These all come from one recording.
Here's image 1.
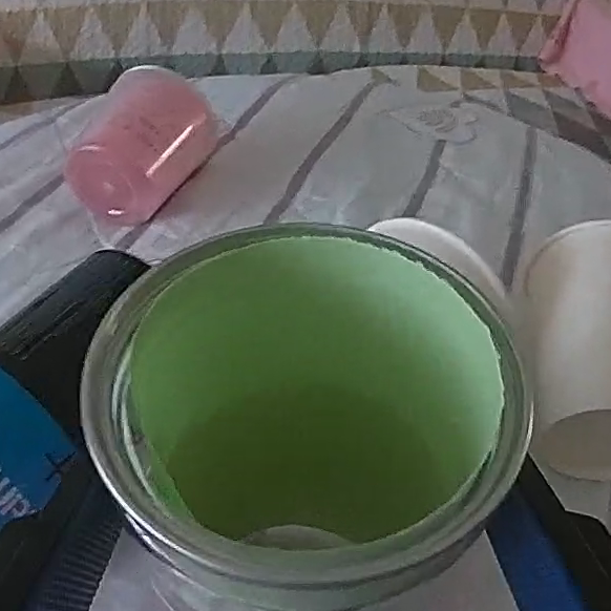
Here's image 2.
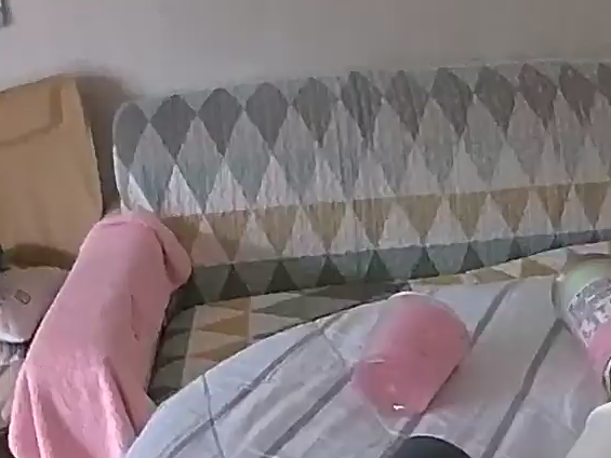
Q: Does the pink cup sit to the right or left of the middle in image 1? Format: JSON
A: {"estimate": "left"}
